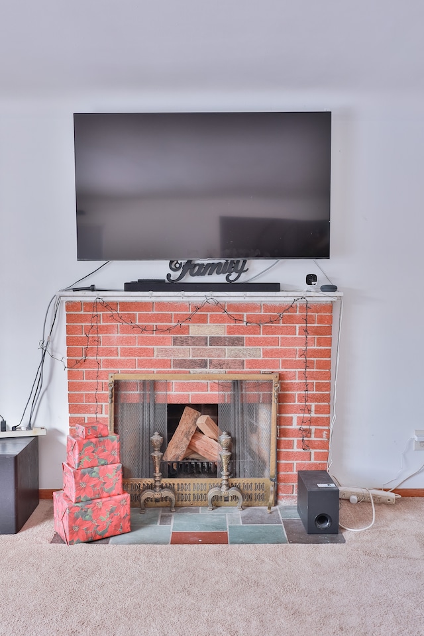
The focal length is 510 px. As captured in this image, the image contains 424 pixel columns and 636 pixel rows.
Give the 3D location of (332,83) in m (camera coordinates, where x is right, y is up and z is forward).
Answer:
(0.59, 1.16, 2.54)

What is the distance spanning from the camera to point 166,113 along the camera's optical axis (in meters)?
2.56

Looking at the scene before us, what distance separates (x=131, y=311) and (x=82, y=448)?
0.73 m

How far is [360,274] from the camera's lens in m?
2.74

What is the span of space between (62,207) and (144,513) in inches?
65.0

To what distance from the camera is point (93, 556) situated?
7.22 ft

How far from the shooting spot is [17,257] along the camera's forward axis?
2.72 metres

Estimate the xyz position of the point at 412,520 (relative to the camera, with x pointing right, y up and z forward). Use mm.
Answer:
(995, -1005, 2545)

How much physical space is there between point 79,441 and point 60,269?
93 centimetres

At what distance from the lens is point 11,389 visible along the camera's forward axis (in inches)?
109

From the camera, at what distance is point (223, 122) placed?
257 centimetres

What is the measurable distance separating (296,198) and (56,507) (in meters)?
1.90

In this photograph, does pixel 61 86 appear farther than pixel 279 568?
Yes

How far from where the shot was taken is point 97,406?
2.72 m

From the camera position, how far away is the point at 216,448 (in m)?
2.74

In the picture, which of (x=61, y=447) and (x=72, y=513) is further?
(x=61, y=447)

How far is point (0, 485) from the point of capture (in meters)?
2.40

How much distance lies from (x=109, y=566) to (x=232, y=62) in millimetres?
2237

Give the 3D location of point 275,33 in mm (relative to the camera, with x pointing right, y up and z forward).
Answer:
(253, 1126, 2027)

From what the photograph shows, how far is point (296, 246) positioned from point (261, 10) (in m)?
1.10
